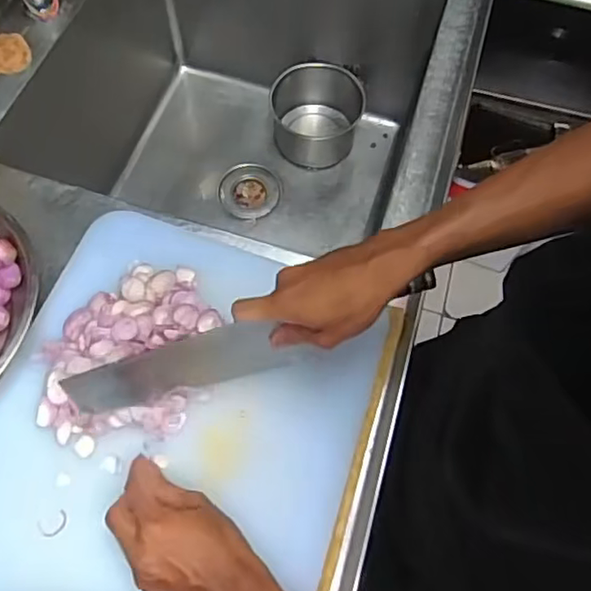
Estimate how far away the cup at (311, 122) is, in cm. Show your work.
Endpoints: (317, 61), (317, 170)
Physical size: about 21.0 cm
Size in the image = 170 - 61 = 109 px
Focal length: about 590 px
Depth = focal length * physical size / size in the image = 590 * 21.0 / 109 = 113.7 cm
